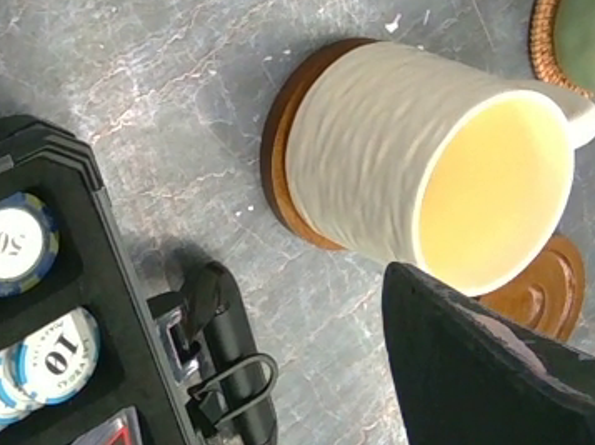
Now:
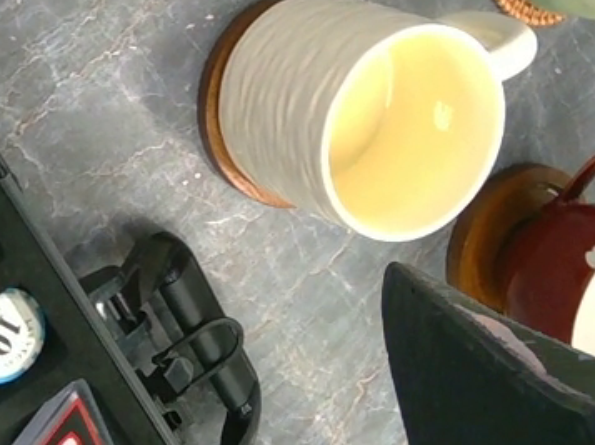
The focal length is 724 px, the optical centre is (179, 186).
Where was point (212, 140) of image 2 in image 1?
[274, 174]
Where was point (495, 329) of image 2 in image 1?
on the gripper
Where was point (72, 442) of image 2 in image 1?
out of view
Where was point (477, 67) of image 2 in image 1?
[556, 135]
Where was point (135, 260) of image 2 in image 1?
[191, 288]
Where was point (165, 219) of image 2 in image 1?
[214, 248]
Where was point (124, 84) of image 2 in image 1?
[198, 107]
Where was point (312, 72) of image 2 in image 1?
[409, 121]
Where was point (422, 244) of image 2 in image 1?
hidden
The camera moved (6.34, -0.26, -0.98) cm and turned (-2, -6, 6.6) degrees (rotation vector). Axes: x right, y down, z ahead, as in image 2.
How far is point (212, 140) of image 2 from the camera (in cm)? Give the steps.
Match in image 1: (274, 174)
Lens distortion: small
Without the rotation = (274, 174) rotated by (2, 6, -6.6) degrees = (349, 133)
Parallax in x = 349 - 212 = 137 px
Pixels from centre = 349 - 179 = 170 px
Depth = (focal length × move right - pixels from centre × move ahead) / parallax = (724 × 6.34 - 170 × (-0.98)) / 137 = (4590.16 - (-166.6)) / 137 = 4756.76 / 137 = 34.7 cm
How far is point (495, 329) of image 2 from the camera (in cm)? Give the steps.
Match in image 1: it moves with the camera, so can't triangulate
Depth ≈ 10.4 cm
